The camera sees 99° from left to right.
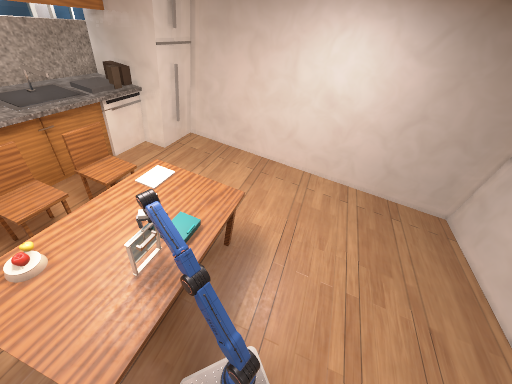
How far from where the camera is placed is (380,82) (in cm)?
303.2

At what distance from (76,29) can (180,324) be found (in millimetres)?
4026

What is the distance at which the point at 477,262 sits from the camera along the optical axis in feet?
9.59

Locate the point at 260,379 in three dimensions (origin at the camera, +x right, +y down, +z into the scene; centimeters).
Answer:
(3.0, 123.8, 146.0)

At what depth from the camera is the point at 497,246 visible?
2.74 metres

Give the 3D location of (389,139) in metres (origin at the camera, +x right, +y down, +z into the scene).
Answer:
(2.041, -0.803, 3.381)

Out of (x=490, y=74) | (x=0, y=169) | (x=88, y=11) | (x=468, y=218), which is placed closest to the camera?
(x=0, y=169)

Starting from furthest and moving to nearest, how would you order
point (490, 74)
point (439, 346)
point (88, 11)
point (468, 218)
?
point (468, 218) → point (88, 11) → point (490, 74) → point (439, 346)

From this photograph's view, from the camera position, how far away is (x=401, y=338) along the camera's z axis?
209.9 centimetres

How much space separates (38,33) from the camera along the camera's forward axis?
270.7 centimetres

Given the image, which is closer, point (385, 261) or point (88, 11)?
point (385, 261)

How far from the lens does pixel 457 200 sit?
3.54 m

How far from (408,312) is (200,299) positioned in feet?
7.71

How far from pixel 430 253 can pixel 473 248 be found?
591 mm

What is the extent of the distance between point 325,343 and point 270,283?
2.273 feet

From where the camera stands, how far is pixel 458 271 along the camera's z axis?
290.0 centimetres

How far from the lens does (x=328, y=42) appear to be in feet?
9.79

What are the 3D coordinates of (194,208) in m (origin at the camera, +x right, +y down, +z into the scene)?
(-0.511, 0.137, 1.838)

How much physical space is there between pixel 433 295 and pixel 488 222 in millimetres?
1410

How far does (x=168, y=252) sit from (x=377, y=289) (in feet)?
7.48

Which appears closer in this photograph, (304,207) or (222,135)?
(304,207)

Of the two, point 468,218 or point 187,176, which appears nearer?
point 187,176

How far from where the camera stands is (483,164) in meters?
3.15
